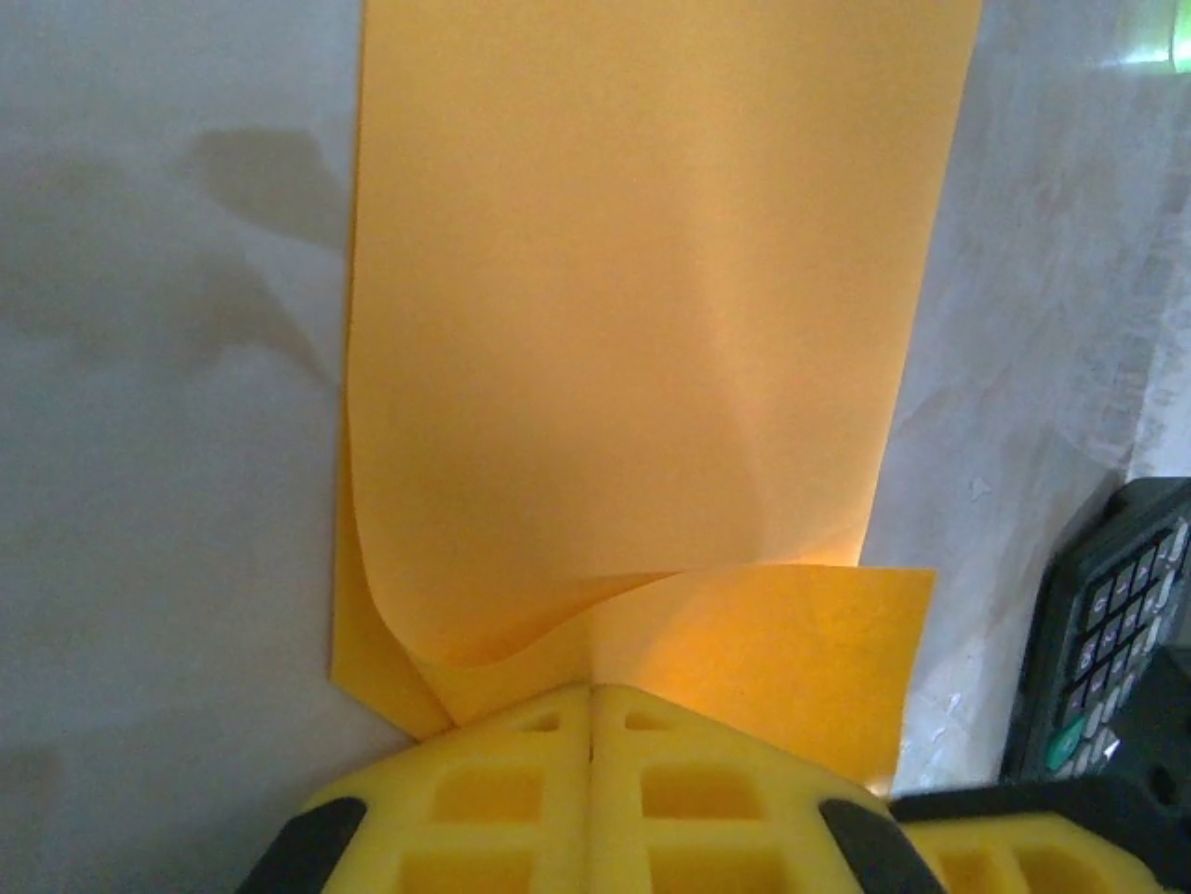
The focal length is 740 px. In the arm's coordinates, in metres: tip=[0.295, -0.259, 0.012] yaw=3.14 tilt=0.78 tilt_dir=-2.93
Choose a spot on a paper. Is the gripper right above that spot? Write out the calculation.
Paper: pixel (642, 218)
Where the gripper would land: (582, 716)
Offset right in the image ≈ 0.007 m
Offset up in the image ≈ 0.061 m
Image right, in the arm's axes = (cos(yaw), sin(yaw)) = (cos(3.14), sin(3.14)) = (-1.000, 0.002)
Image up, in the arm's axes = (-sin(yaw), cos(yaw)) = (-0.002, -1.000)
Move = offset right · image right + offset up · image up = 0.007 · (-1.000, 0.002) + 0.061 · (-0.002, -1.000) = (-0.007, -0.061) m
Goal = tip + move = (0.295, -0.259) + (-0.007, -0.061) = (0.288, -0.320) m
Length of the move = √((-0.007)² + (-0.061)²) = 0.061 m
Lined up (within 0.02 m)? 0.061 ≥ 0.02, so no
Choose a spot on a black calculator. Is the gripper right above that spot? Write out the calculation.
Black calculator: pixel (1113, 587)
Where the gripper would land: (582, 716)
Offset right in the image ≈ 0.236 m
Offset up in the image ≈ -0.060 m, ignoring height (the point only appears above the landing spot because of the viewpoint)
Image right, in the arm's axes = (cos(yaw), sin(yaw)) = (cos(3.14), sin(3.14)) = (-1.000, 0.002)
Image up, in the arm's axes = (-sin(yaw), cos(yaw)) = (-0.002, -1.000)
Move = offset right · image right + offset up · image up = 0.236 · (-1.000, 0.002) + (-0.060) · (-0.002, -1.000) = (-0.236, 0.060) m
Goal = tip + move = (0.295, -0.259) + (-0.236, 0.060) = (0.059, -0.199) m
Length of the move = √((-0.236)² + 0.060²) = 0.244 m
Lined up (within 0.02 m)? 0.244 ≥ 0.02, so no
